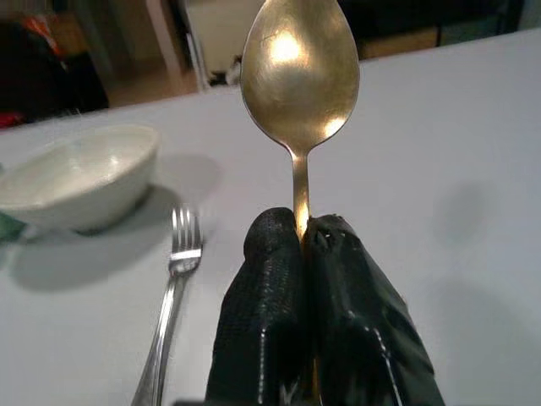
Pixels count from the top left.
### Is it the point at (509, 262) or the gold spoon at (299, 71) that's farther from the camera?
point at (509, 262)

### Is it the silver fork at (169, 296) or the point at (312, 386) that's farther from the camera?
silver fork at (169, 296)

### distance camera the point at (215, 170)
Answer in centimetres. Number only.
37.4

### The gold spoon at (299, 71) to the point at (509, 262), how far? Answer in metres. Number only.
0.192

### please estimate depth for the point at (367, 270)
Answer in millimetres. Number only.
69

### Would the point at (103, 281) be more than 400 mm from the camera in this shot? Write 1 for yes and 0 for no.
0

